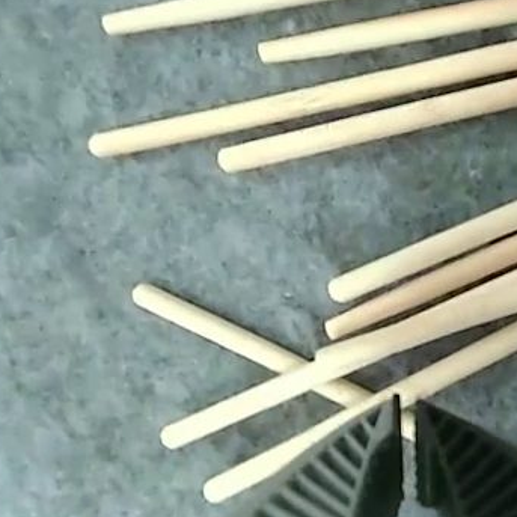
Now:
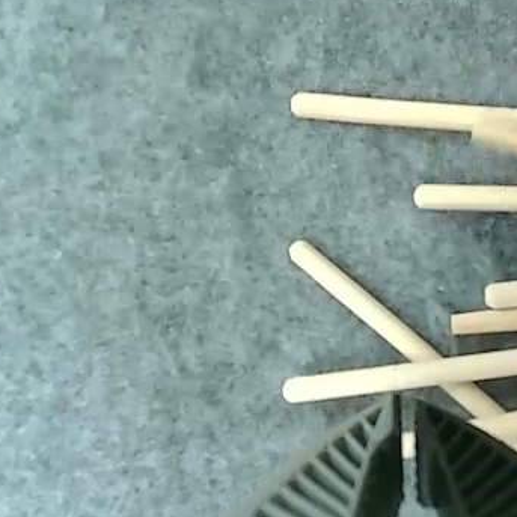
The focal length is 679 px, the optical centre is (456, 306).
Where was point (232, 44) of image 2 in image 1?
[23, 112]
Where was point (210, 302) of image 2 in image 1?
[79, 365]
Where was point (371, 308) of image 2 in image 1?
[227, 331]
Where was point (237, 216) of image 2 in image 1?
[78, 277]
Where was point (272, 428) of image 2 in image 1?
[171, 468]
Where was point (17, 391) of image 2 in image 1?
out of view
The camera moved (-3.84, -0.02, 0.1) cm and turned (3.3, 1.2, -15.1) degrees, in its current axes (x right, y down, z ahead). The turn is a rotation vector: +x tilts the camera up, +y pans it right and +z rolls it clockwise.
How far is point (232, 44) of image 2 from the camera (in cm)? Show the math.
Match in image 1: (23, 112)
Lens distortion: small
With the camera's turn undone = (23, 112) rotated by (-3.3, -1.2, 15.1) degrees = (72, 45)
Shift in x = 72 − 232 = -160 px
Pixels from centre = 72 − 456 = -384 px
Depth = (focal length × move right − pixels from centre × move ahead) ÷ shift = (679 × (-3.84) − (-384) × 0.1) ÷ (-160) = (-2607.36 − (-38.4)) ÷ (-160) = -2568.96 ÷ (-160) = 16.1 cm
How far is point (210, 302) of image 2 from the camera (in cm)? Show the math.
Match in image 1: (79, 365)
Lens distortion: small
With the camera's turn undone = (79, 365) rotated by (-3.3, -1.2, 15.1) degrees = (52, 301)
Shift in x = 52 − 210 = -158 px
Pixels from centre = 52 − 456 = -404 px
Depth = (focal length × move right − pixels from centre × move ahead) ÷ shift = (679 × (-3.84) − (-404) × 0.1) ÷ (-158) = (-2607.36 − (-40.4)) ÷ (-158) = -2566.96 ÷ (-158) = 16.2 cm
